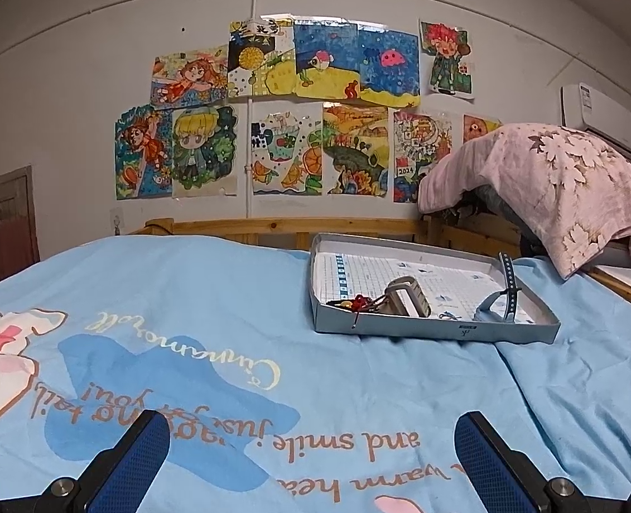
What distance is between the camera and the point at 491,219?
97.0 centimetres

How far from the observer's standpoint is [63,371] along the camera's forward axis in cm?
19.7

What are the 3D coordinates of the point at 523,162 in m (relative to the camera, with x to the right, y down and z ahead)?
(0.488, -0.246, 0.694)

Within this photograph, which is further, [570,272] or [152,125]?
[152,125]

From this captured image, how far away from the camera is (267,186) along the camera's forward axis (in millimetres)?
1280

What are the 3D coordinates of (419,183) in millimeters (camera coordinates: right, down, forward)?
(384, -282, 1227)

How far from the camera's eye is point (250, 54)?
1162mm

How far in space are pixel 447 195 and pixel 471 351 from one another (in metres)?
0.818

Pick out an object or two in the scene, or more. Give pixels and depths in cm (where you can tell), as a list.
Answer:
- dark blue strap (508, 290): 38.1 cm
- shallow grey box lid (430, 331): 38.0 cm
- metal watch band (408, 298)

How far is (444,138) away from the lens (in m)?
1.308

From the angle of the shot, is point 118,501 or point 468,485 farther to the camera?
point 468,485

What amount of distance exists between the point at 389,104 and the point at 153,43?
0.990 metres

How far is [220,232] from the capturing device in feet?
4.099

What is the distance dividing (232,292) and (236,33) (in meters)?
1.209

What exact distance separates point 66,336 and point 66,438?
0.122m

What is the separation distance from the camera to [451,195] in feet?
3.446

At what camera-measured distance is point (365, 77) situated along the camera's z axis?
122.6cm

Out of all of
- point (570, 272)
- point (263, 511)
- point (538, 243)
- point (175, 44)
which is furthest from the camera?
point (175, 44)
